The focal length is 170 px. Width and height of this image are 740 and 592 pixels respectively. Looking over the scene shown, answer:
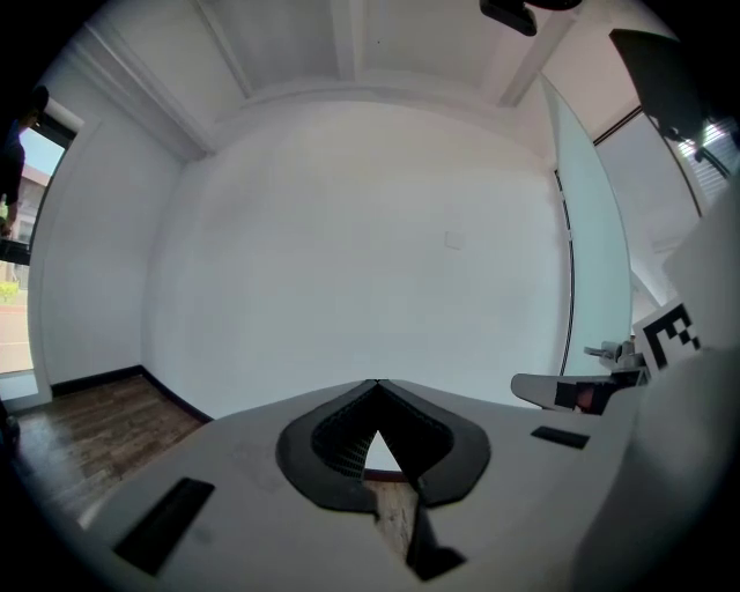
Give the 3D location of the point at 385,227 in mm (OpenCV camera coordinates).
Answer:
(71, -336, 838)

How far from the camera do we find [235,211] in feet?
2.748

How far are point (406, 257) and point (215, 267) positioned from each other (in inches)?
42.79

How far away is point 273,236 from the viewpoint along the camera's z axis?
831 mm

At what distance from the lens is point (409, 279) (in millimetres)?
828

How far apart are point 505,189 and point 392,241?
2.862ft

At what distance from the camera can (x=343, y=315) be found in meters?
0.816

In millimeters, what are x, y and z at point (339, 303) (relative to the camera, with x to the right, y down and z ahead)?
(-152, 44, 818)

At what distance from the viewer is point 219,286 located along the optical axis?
81.5 centimetres

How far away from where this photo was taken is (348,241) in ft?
2.733

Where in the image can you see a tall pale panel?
[590,256]

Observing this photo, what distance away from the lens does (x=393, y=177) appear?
2.795 ft

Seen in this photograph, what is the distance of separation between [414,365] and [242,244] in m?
1.128

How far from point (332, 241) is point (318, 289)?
0.820 ft

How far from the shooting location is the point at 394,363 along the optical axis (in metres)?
0.806
